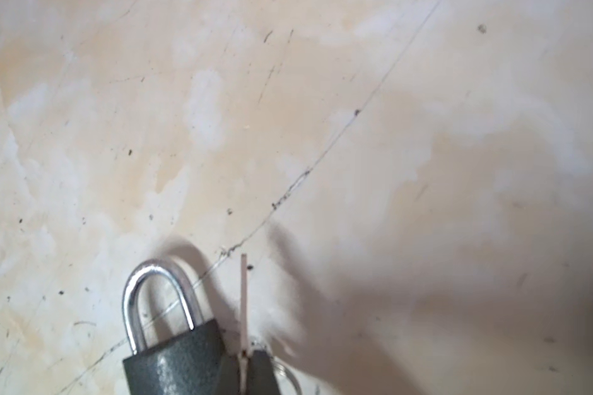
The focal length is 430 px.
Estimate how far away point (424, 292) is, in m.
0.102
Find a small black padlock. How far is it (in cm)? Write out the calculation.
Location: (174, 368)
Edges: (125, 371), (223, 347)
Size in the image = √((223 - 125)² + (371 - 347)²) = 101 px
True size ≈ 3.0 cm
Depth = focal length · true size / size in the image = 430 · 3.0 / 101 = 12.8 cm
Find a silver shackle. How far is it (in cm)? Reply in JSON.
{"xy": [165, 268], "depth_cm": 13.3}
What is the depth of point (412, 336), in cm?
10.2
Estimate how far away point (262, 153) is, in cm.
12.6
